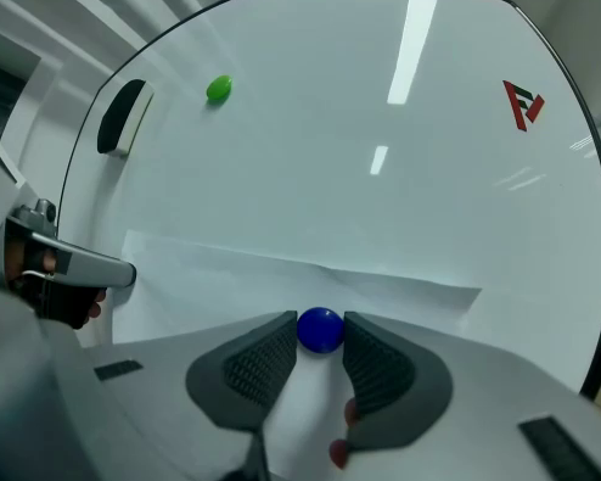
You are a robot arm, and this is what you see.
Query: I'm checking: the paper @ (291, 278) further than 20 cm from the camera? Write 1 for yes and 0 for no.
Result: 0
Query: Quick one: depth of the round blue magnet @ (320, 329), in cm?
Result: That's 11 cm.
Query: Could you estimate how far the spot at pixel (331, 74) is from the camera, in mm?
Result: Close to 115 mm.
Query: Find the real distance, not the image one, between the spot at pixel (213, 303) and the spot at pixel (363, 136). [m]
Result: Approximately 0.16 m.
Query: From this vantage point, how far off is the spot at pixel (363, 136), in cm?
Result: 11 cm or so.
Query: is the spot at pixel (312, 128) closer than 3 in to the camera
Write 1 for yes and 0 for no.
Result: 0
